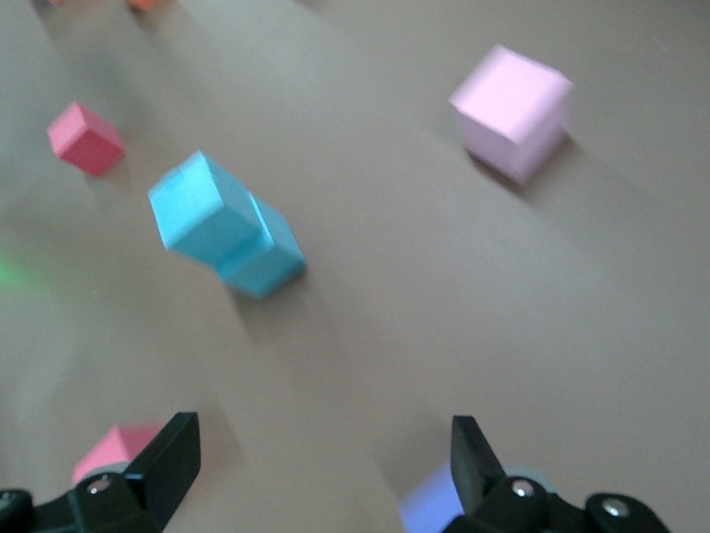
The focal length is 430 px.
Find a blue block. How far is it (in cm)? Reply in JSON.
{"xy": [208, 219], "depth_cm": 33.1}
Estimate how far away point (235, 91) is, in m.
0.551
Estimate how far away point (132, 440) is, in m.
0.373
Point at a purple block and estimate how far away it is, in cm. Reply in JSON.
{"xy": [511, 104], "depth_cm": 32.4}
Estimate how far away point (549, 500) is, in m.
0.101
